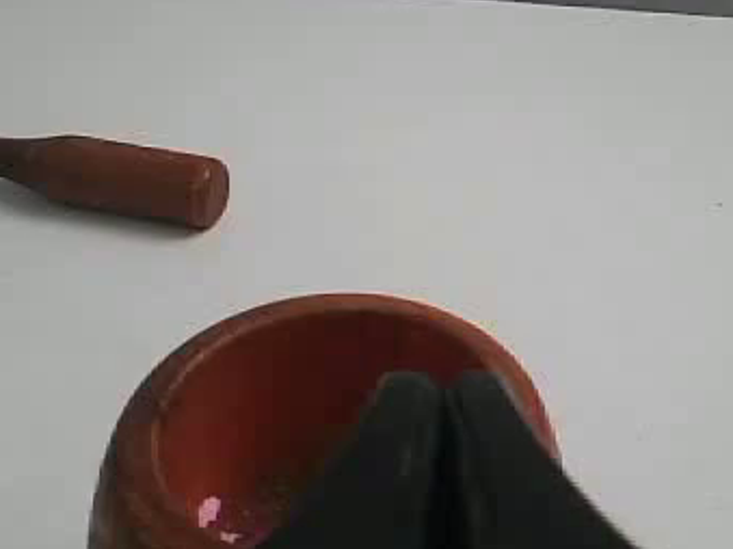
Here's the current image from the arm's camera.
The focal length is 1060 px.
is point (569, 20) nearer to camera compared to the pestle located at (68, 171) No
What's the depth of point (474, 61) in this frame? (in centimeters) 60.7 cm
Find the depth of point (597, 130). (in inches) 21.5 in
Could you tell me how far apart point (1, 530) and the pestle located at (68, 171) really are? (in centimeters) 17.8 cm
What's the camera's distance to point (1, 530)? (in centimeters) 33.6 cm
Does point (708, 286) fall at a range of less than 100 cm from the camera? Yes
